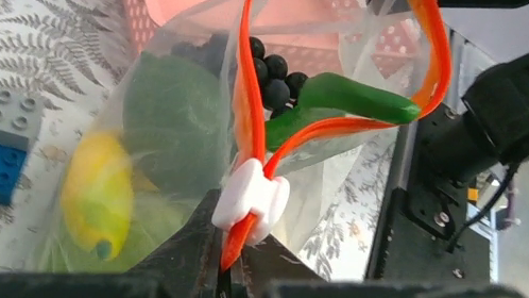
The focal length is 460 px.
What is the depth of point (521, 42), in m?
0.70
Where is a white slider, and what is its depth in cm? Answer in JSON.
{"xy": [252, 196], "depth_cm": 9.7}
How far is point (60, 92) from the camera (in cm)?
36.6
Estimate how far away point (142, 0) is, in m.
0.35
